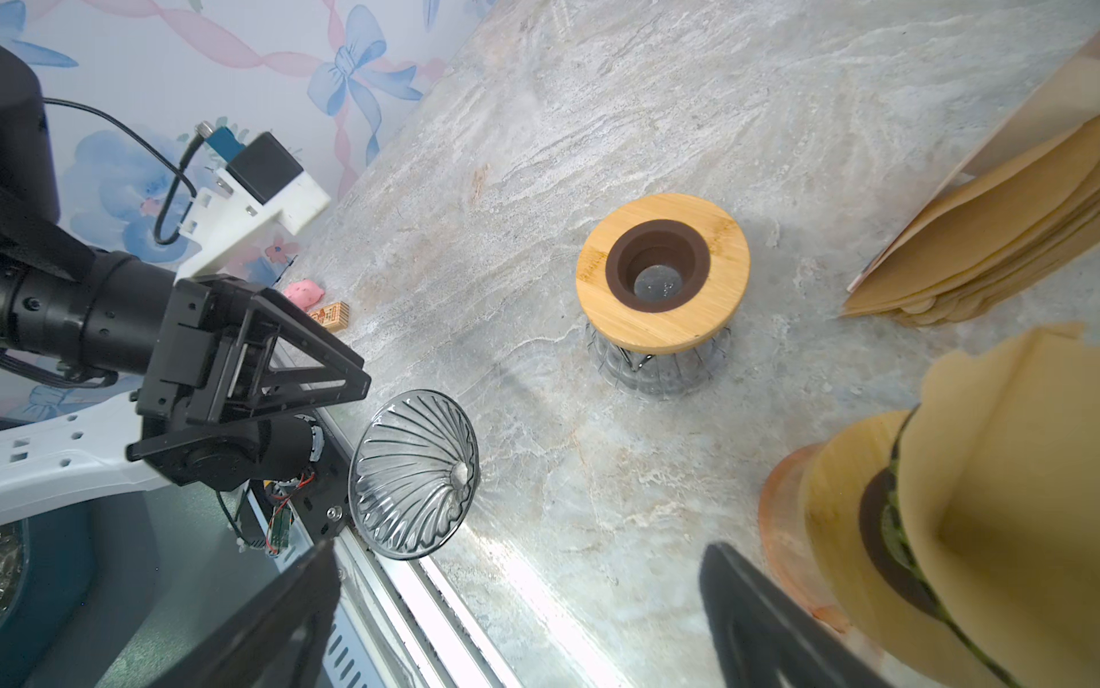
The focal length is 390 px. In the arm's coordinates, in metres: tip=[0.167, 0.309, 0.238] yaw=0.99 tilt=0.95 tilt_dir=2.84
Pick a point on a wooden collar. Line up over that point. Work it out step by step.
Wooden collar: pixel (660, 268)
Going straight down, the gripper lands at: (627, 541)
Offset right in the image: about 0.050 m
Offset up in the image: about 0.151 m
Image right, in the arm's axes = (cos(yaw), sin(yaw)) = (cos(0.99), sin(0.99)) = (0.549, 0.836)
Image up, in the arm's axes = (-sin(yaw), cos(yaw)) = (-0.836, 0.549)
Move = offset right * image right + offset up * image up = 0.050 * (0.549, 0.836) + 0.151 * (-0.836, 0.549) = (-0.099, 0.125) m
New position = tip + move = (0.167, 0.309) + (-0.099, 0.125) = (0.068, 0.434) m
Distance to move = sqrt((-0.099)^2 + 0.125^2) = 0.159 m
Lined up before moving (within 0.02 m)? 0.159 >= 0.02, so no
